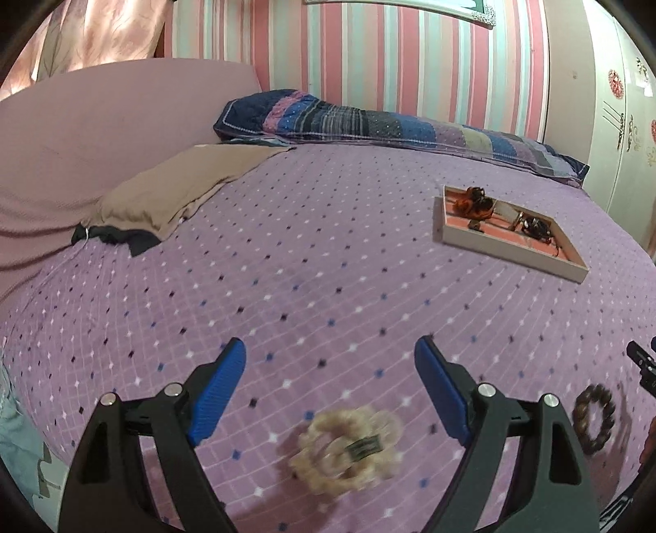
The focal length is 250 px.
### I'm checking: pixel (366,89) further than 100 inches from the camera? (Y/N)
N

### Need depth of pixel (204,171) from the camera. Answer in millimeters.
Maybe 641 millimeters.

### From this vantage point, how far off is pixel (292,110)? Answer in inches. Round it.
Roughly 45 inches.

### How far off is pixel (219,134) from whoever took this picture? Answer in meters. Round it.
Pixel (219,134) sits about 1.08 meters away.

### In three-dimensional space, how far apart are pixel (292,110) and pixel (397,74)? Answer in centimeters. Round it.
I'd say 84 centimeters.

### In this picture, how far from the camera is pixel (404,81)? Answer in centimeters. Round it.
Roughly 133 centimeters.

